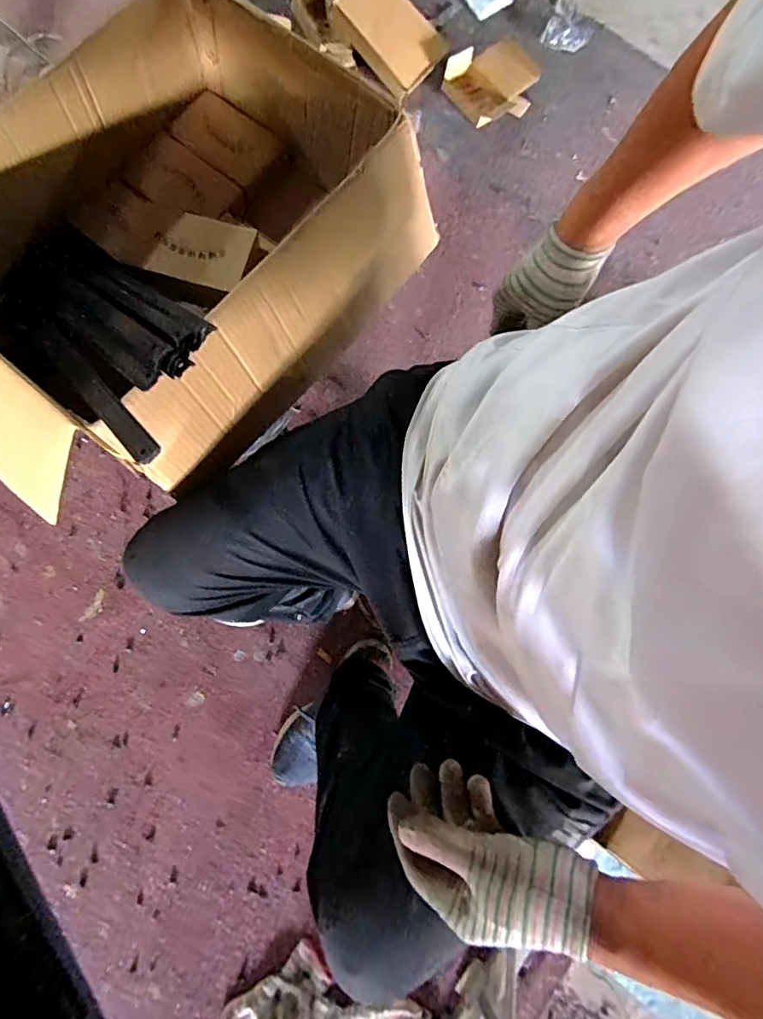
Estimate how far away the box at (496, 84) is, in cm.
126.9
